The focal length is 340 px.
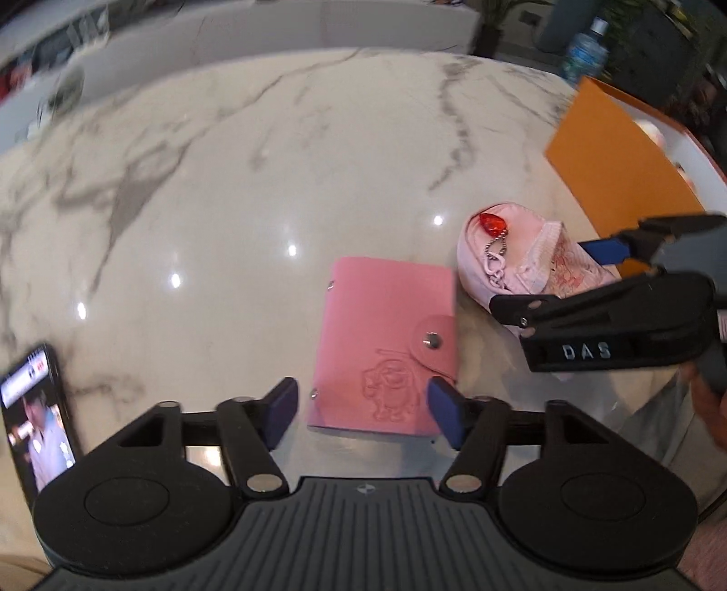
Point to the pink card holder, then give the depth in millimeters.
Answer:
[386,345], 181 millimeters

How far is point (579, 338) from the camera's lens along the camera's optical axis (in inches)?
4.25

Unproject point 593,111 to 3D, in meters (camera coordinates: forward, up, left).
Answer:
(0.239, 0.190, -0.224)

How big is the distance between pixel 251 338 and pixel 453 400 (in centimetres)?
13.2

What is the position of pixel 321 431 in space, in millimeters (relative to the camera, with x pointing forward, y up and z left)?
(176, -69, 25)

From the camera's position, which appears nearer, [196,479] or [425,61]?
[196,479]

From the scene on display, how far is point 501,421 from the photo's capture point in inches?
3.39

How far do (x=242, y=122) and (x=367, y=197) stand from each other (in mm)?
167

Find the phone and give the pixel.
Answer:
[38,418]

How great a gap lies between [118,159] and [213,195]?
0.150 meters

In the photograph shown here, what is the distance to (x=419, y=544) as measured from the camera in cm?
4.5

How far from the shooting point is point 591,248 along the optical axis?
0.193 m

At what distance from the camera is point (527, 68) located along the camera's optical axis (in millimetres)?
498

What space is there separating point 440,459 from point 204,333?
16.0 cm

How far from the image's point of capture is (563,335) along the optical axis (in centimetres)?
11.4

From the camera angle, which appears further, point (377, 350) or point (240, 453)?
point (377, 350)

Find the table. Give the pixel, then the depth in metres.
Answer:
(273, 182), 0.257 metres

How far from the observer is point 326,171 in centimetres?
26.9

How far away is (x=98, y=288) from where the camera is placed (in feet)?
0.642
